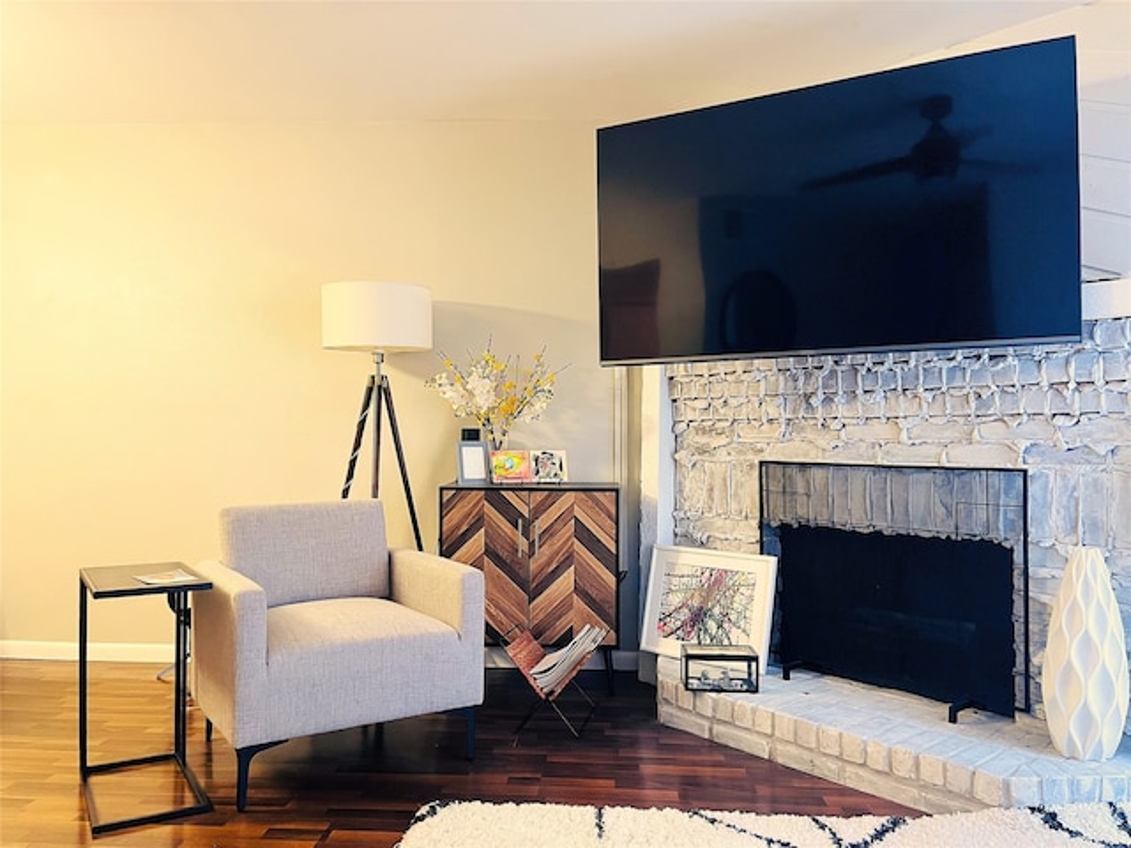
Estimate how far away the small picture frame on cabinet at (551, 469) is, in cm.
379.3
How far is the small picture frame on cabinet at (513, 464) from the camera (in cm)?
370.3
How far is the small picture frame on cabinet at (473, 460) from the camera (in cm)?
376.6
